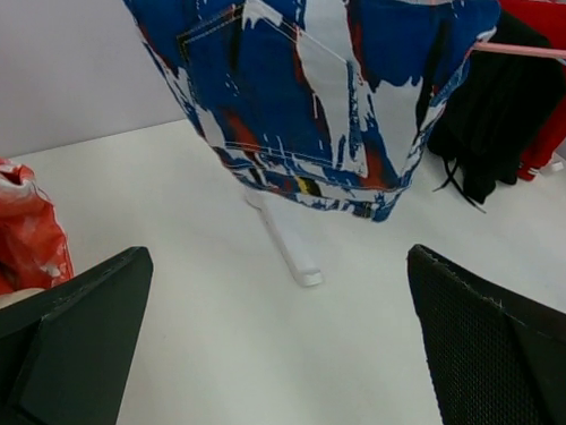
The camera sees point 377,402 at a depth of fifty-two centimetres.
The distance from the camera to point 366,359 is fifty-six centimetres.
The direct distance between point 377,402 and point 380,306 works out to thirteen centimetres.
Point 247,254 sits sixty-four centimetres from the camera.
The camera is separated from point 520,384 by eight centimetres.
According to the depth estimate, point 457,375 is eleven centimetres from the camera.
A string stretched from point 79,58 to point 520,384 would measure seventy-one centimetres.
